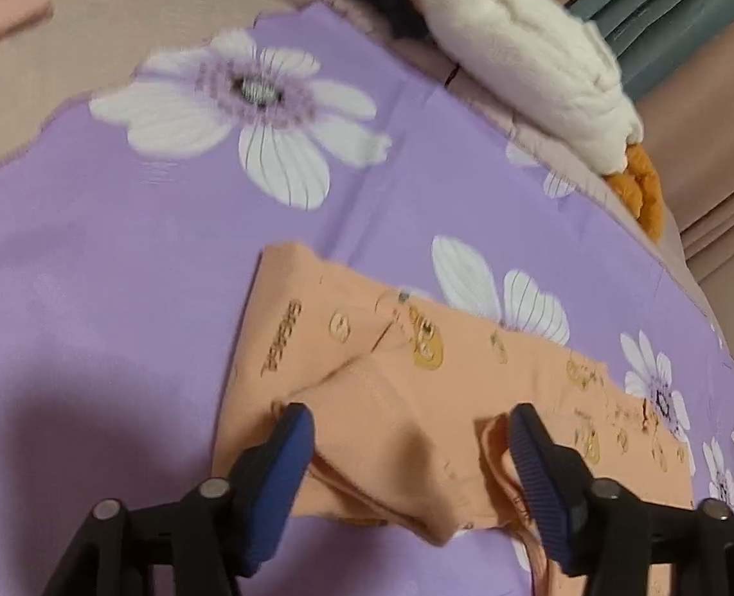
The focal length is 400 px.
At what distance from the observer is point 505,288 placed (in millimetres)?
316

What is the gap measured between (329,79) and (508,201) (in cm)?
24.0

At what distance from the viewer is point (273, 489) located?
0.265 feet

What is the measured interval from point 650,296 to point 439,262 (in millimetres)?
495

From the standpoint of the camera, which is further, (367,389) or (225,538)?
(367,389)

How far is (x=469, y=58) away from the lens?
43.4cm

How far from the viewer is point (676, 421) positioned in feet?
1.353

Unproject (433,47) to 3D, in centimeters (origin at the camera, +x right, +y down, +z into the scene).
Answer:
(8.2, -35.4, 47.0)

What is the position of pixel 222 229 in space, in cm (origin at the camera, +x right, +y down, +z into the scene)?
(-7.3, -3.4, 18.8)

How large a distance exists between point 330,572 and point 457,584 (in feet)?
0.216

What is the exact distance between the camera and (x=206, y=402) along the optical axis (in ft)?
0.455

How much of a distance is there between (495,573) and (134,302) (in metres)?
0.210

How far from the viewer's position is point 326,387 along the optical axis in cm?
15.4

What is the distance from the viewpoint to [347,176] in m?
0.273

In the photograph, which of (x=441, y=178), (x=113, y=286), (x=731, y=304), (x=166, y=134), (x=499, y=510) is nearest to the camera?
(x=113, y=286)

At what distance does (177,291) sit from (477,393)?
0.169 m

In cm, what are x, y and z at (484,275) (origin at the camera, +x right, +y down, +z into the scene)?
(9.4, -1.8, 30.7)

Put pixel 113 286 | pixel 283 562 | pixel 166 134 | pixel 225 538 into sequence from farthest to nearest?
pixel 166 134 → pixel 113 286 → pixel 283 562 → pixel 225 538

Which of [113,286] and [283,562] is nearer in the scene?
[283,562]

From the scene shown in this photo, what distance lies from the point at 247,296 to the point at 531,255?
30.9 cm

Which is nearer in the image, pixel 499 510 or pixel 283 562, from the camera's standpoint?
pixel 283 562

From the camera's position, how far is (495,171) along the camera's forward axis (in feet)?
1.499

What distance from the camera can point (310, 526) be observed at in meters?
0.131
